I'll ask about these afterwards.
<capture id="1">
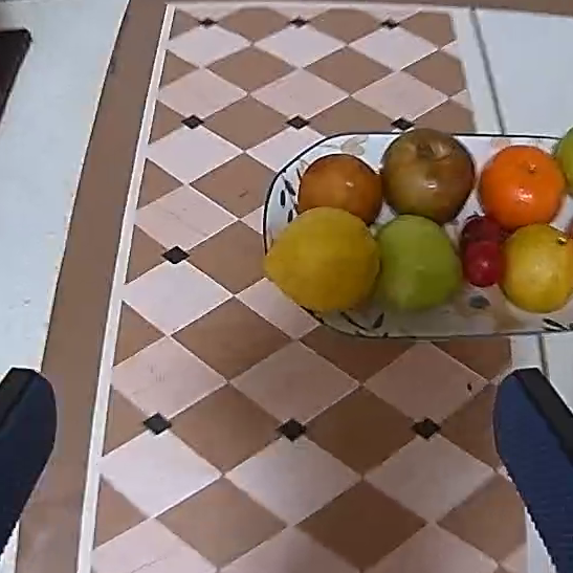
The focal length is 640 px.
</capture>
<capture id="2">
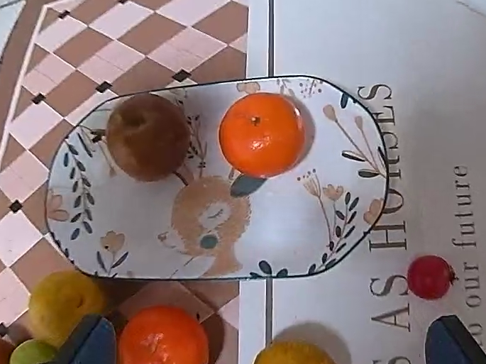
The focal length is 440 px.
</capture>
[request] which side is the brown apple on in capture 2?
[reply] left
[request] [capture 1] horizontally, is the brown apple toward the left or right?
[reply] right
